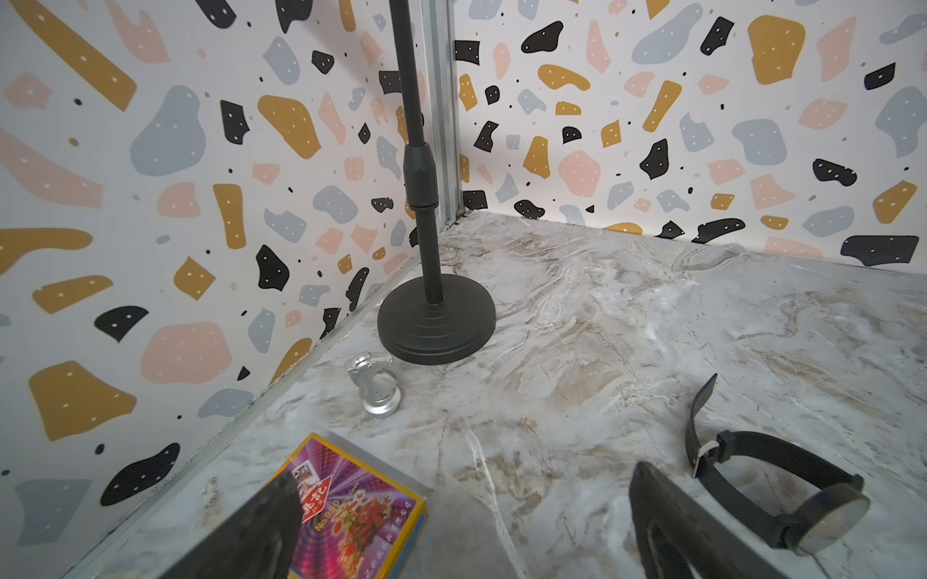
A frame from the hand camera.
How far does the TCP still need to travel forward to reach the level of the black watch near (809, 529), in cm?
approx. 2.9 cm
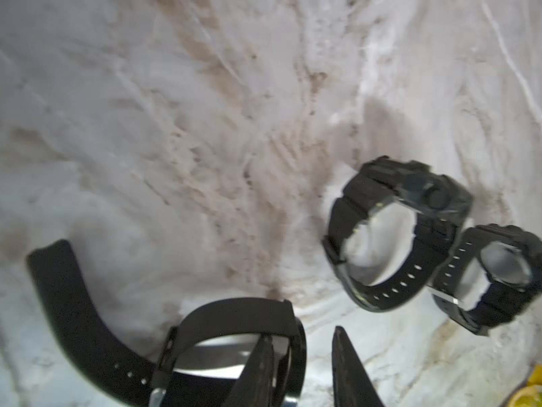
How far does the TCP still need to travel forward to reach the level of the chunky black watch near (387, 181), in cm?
approx. 3.4 cm
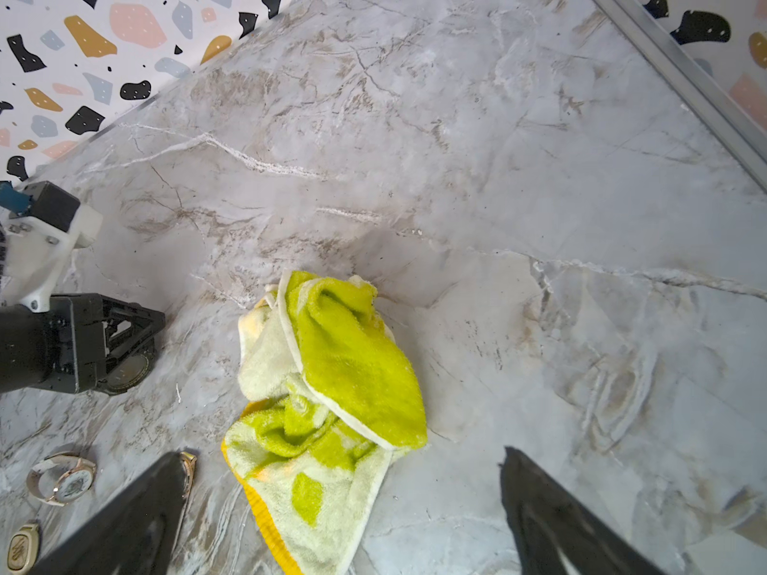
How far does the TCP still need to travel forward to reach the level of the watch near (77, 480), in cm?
approx. 13.7 cm
